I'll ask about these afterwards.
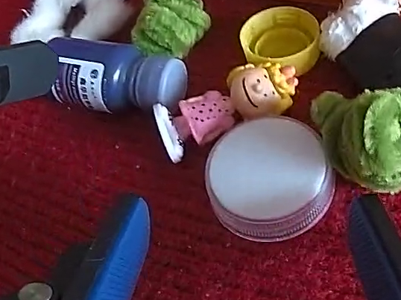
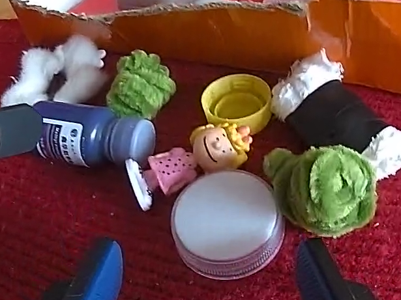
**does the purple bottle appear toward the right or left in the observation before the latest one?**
left

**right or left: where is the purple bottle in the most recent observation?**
left

